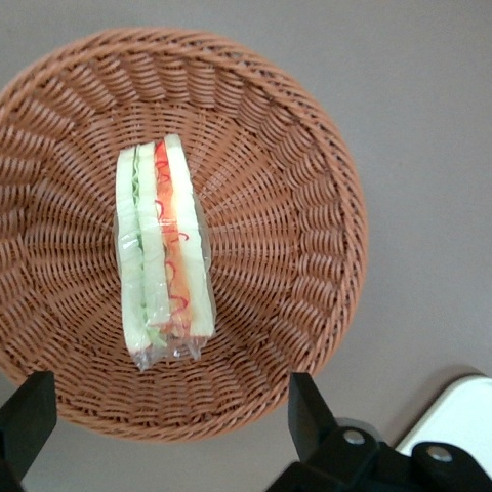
At which pixel can you see the sandwich, and how far away, in cm? Answer: (162, 257), 22 cm
How distant is the round reddish-brown wicker basket located at (8, 154) from the gripper fingertips? Round it. Answer: 21 cm
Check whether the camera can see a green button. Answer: No
